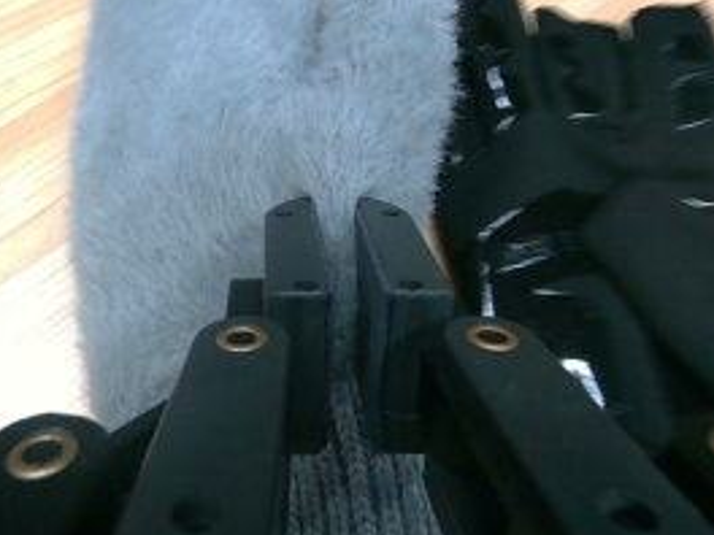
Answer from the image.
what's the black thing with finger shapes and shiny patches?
a black glove
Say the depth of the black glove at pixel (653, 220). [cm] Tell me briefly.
Estimated at 17 cm.
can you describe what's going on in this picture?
a dark two-fingered gripper is reaching over a fuzzy grey item with a ribbed knit part. a black glove lies to the right, and both items are on a light wood-look surface.
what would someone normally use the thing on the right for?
it's worn on a hand to protect it or improve grip.
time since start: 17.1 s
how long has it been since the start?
17.1 seconds
